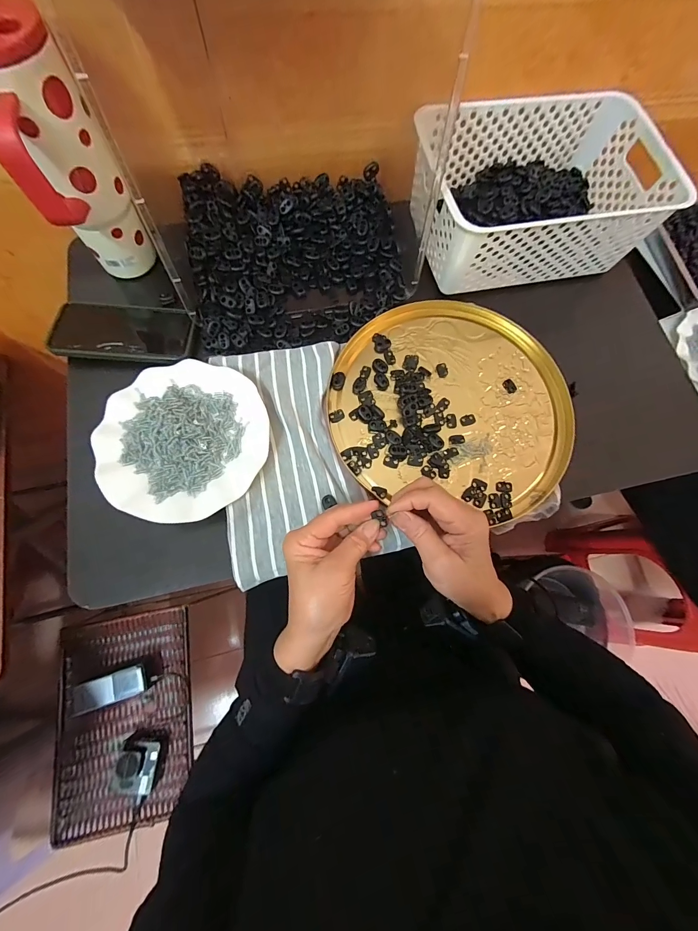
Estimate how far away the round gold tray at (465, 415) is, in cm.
42.4
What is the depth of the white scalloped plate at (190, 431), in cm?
38.4
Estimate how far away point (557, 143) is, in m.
0.407
